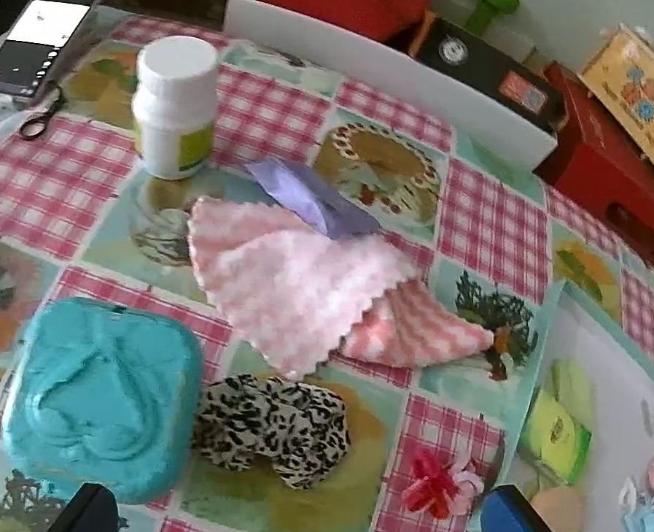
**Question:** Can you tell me which is farther away, pixel (274, 438) or pixel (175, 414)?
**Answer:** Pixel (274, 438)

**Question:** By what amount is pixel (335, 64) deeper than pixel (451, 377)?
**Answer:** ~6.7 in

**Question:** I'd like the distance from the camera to pixel (67, 477).
**Answer:** ~5.4 in

**Question:** Guess how far pixel (124, 465) is from the lens.
**Answer:** ~5.7 in

